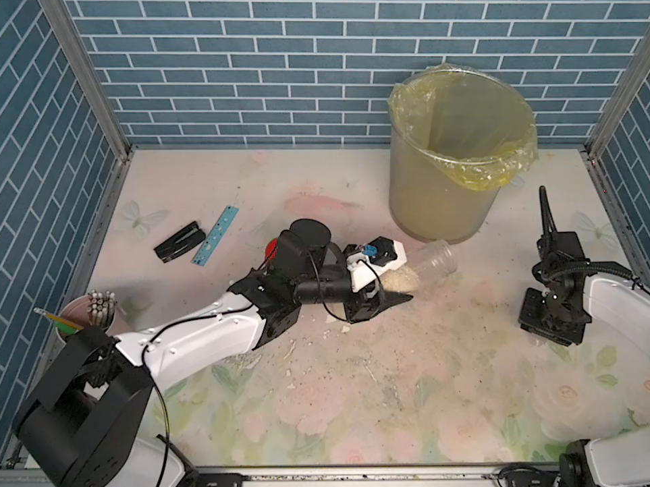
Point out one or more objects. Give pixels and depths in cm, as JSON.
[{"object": "black stapler", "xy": [190, 236], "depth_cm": 103.8}, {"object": "teal ruler", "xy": [208, 246], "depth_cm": 105.1}]
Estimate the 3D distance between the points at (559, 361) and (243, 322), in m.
0.623
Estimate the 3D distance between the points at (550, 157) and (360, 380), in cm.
73.0
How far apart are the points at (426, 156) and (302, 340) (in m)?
0.407
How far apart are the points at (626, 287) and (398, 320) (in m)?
0.437
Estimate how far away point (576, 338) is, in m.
0.810
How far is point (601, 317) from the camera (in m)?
0.629
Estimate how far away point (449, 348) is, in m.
0.913
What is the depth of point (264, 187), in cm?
115.5
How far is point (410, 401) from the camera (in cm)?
85.2
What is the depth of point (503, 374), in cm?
88.3
